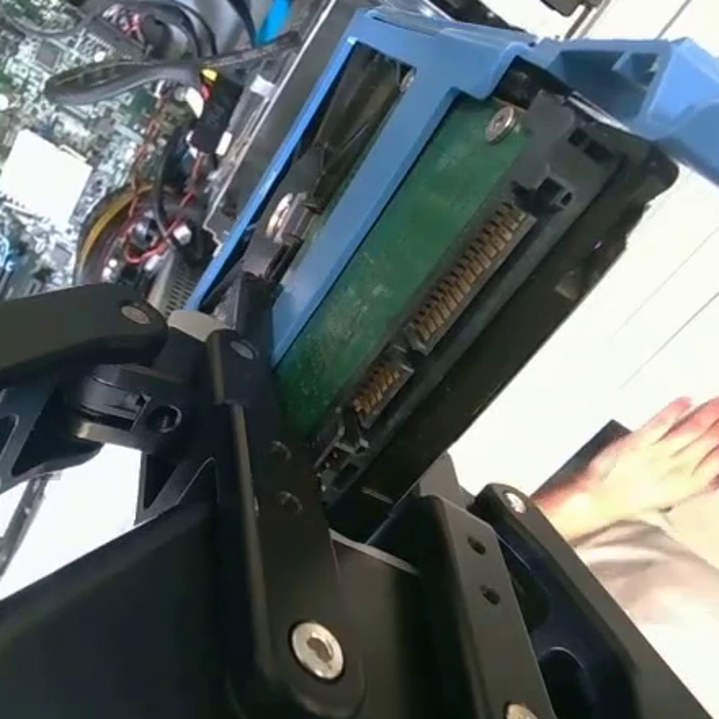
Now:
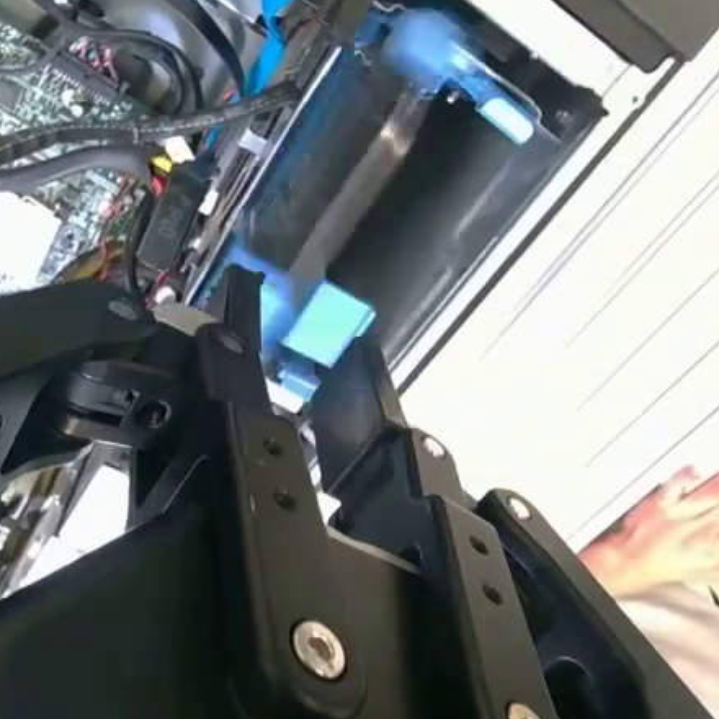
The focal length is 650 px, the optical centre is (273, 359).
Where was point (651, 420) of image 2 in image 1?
[614, 356]
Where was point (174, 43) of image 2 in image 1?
[192, 7]
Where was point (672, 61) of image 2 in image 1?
[583, 7]
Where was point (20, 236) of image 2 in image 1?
[55, 181]
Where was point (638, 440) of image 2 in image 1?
[603, 375]
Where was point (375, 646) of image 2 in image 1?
on the gripper
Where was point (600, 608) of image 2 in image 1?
on the gripper
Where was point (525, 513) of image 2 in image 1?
on the gripper
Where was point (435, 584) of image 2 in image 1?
on the gripper
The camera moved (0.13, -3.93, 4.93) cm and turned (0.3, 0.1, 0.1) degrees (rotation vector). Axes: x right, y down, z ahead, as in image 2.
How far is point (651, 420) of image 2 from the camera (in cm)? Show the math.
In image 1: (614, 356)
Lens distortion: small
Without the rotation = (614, 356) rotated by (-0.3, -0.1, -0.1) degrees = (613, 359)
Disparity in y = 359 - 420 = -61 px
Pixels from centre = 359 - 359 = 0 px
Depth = (focal length × move down - pixels from centre × move ahead) / disparity = (650 × (-3.93) - 0 × 4.93) / (-61) = (-2554.5 - 0) / (-61) = -2554.5 / (-61) = 41.9 cm
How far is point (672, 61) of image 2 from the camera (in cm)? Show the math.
In image 1: (583, 7)
Lens distortion: small
Without the rotation = (583, 7) rotated by (-0.3, -0.1, -0.1) degrees = (580, 11)
Disparity in x = 580 - 672 = -92 px
Pixels from centre = 580 - 273 = 307 px
Depth = (focal length × move right - pixels from centre × move ahead) / disparity = (650 × 0.13 - 307 × 4.93) / (-92) = (84.5 - 1513.51) / (-92) = -1429.01 / (-92) = 15.5 cm
